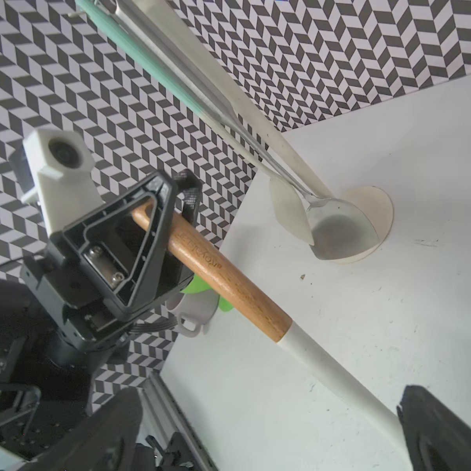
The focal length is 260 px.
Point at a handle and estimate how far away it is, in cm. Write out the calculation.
Pixel: (189, 246)
Endpoints: (215, 290), (235, 267)
Apparent span = sqrt((235 - 215)^2 + (290 - 267)^2) = 30 px
Physical span ≈ 1.8 cm
Depth = focal length * physical span / apparent span = 260 * 1.8 / 30 = 15.6 cm
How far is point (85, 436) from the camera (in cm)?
6.6
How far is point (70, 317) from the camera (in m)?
0.165
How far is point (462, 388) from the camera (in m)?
0.258
